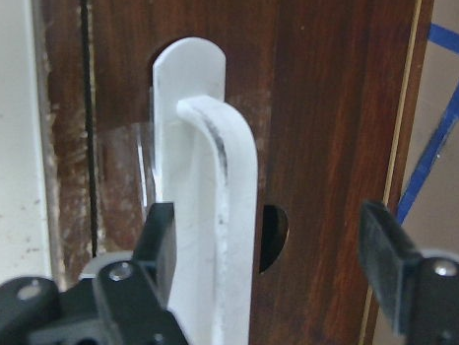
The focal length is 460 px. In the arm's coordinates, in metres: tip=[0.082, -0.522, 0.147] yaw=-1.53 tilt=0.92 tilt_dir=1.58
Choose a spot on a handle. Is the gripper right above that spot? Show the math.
Handle: pixel (207, 198)
Going straight down, the gripper lands at: (266, 218)
Error right in the picture ≈ -0.032 m
Error up in the picture ≈ -0.002 m
Picture right, in the arm's axes = (cos(yaw), sin(yaw)) = (cos(-1.53), sin(-1.53)) = (0.041, -0.999)
Picture up, in the arm's axes = (-sin(yaw), cos(yaw)) = (0.999, 0.041)
Move = error right × picture right + error up × picture up = -0.032 × (0.041, -0.999) + (-0.002) × (0.999, 0.041) = (-0.003, 0.032) m
Goal = tip + move = (0.082, -0.522) + (-0.003, 0.032) = (0.079, -0.490) m
Distance to move = √((-0.003)² + 0.032²) = 0.032 m
Lined up (within 0.02 m)? 0.032 ≥ 0.02, so no
